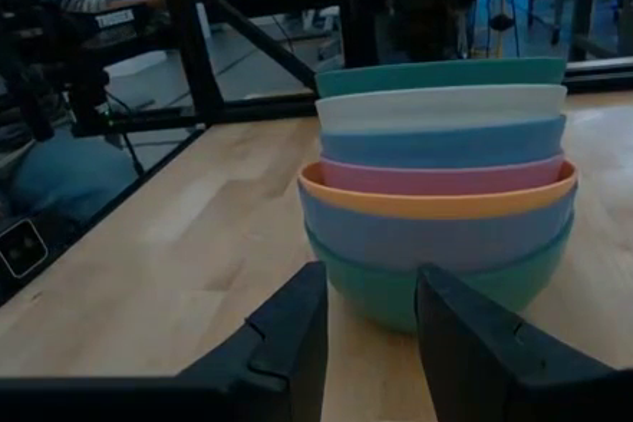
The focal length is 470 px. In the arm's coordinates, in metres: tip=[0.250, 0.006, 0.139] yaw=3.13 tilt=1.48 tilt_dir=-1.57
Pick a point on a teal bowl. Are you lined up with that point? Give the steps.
Teal bowl: pixel (379, 294)
Going straight down, the gripper lands: below the picture
Offset right in the picture: about 0.009 m
Offset up in the picture: about 0.119 m
Picture right, in the arm's axes = (cos(yaw), sin(yaw)) = (cos(3.13), sin(3.13)) = (-1.000, 0.012)
Picture up, in the arm's axes = (-sin(yaw), cos(yaw)) = (-0.012, -1.000)
Move = offset right * picture right + offset up * picture up = 0.009 * (-1.000, 0.012) + 0.119 * (-0.012, -1.000) = (-0.010, -0.119) m
Target = tip + move = (0.250, 0.006) + (-0.010, -0.119) = (0.240, -0.113) m
Distance to move = sqrt((-0.010)^2 + (-0.119)^2) = 0.119 m
Lined up (within 0.02 m)? 0.119 >= 0.02, so no
